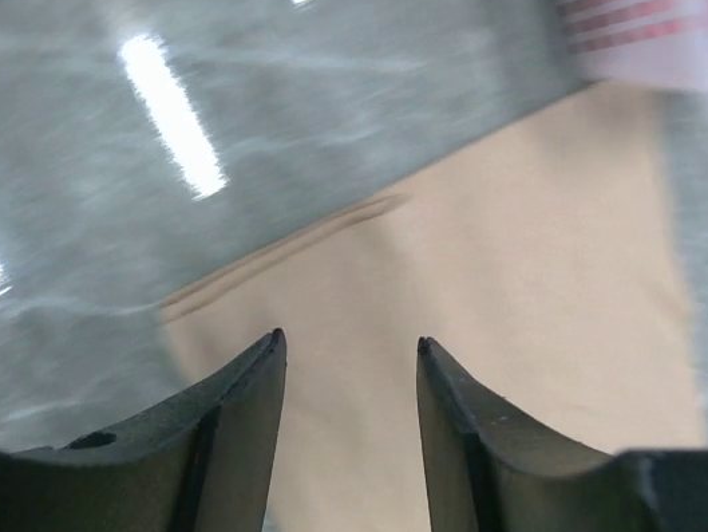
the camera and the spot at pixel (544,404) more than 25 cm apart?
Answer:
Yes
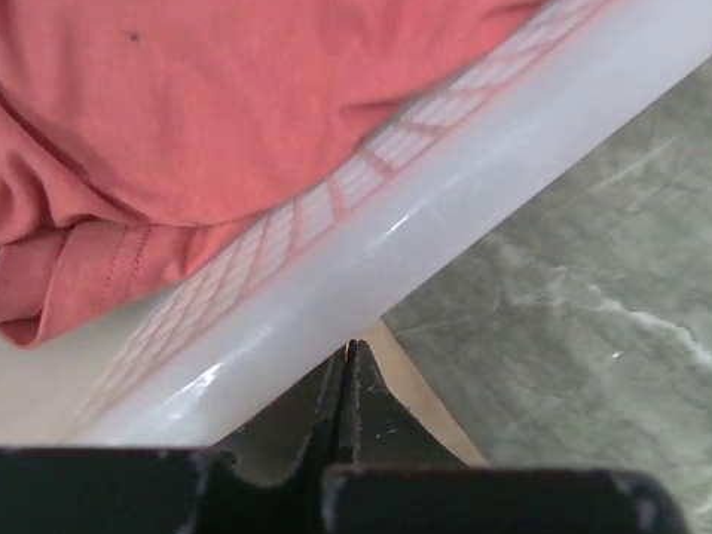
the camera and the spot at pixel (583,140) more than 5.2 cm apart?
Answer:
Yes
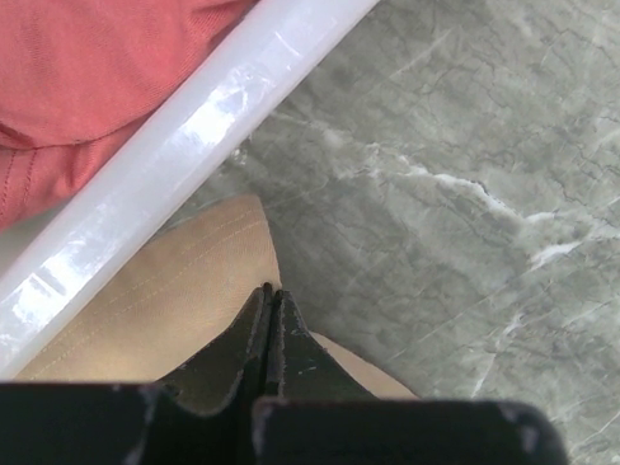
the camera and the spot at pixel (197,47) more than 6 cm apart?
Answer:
Yes
